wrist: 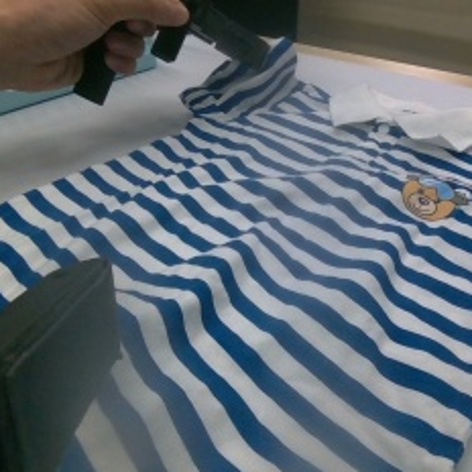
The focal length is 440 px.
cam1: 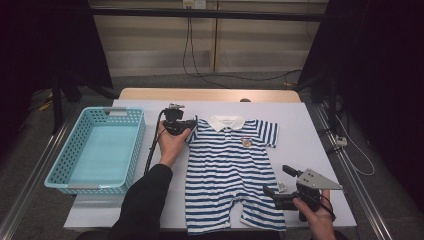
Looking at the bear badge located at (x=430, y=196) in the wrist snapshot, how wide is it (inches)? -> I'd put it at 1.3 inches.
